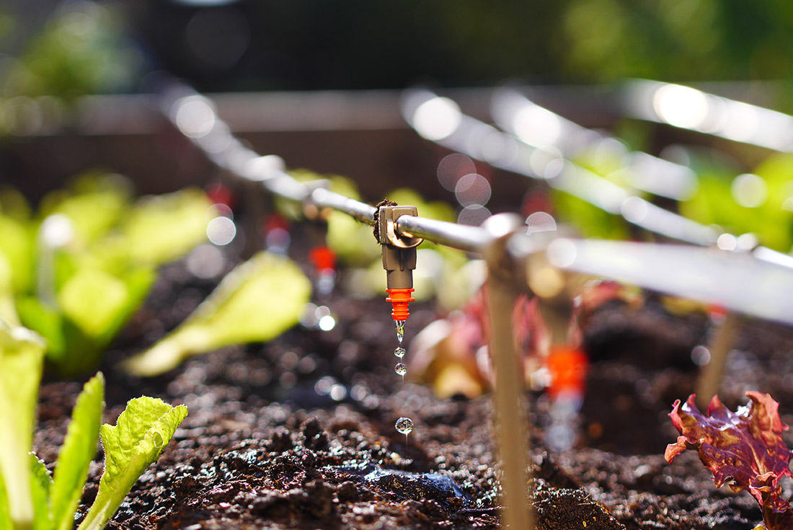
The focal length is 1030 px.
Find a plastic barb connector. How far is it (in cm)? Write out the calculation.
Pixel: (397, 257)
Edges: (391, 203), (402, 321)
Size in pixels = √((402 − 391)² + (321 − 203)²) = 119 px
Actual size ≈ 3.1 cm
Depth = focal length × actual size / size in pixels = 1030 × 3.1 / 119 = 26.8 cm
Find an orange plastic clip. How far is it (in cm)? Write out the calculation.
Pixel: (567, 370)
Edges: (564, 391), (569, 345)
Size in pixels = √((569 − 564)² + (391 − 345)²) = 46 px
Actual size ≈ 1.5 cm
Depth = focal length × actual size / size in pixels = 1030 × 1.5 / 46 = 33.6 cm
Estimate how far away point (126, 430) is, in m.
0.29
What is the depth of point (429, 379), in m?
0.44
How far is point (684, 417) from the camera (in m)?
0.28
